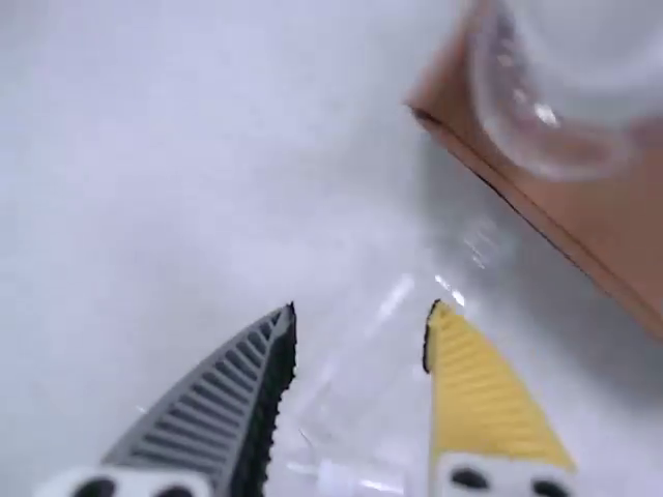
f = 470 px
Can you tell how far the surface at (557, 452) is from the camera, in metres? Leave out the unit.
0.082
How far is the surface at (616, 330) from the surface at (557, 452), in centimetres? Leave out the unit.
12.6
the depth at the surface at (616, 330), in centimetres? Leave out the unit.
18.4
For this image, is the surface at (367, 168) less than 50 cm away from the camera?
Yes.
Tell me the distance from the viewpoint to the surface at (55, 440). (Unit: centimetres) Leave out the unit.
29.5
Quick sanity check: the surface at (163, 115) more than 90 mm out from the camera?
Yes.
